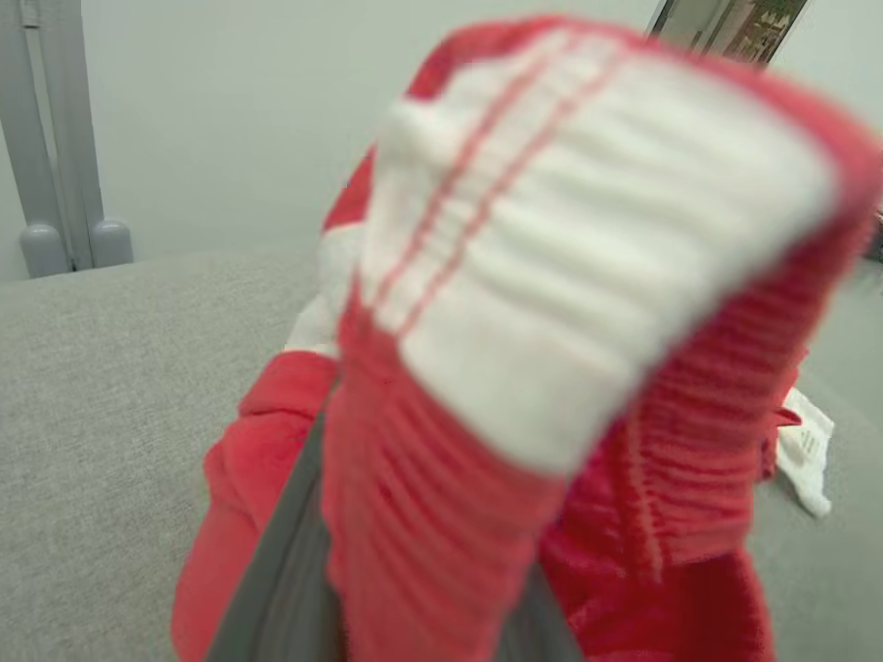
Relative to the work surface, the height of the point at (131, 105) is 17 mm.
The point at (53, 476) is 0 mm above the work surface.
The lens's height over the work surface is 188 mm.
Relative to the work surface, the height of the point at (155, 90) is 33 mm.
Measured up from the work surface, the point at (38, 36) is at 76 mm.
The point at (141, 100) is 23 mm above the work surface.
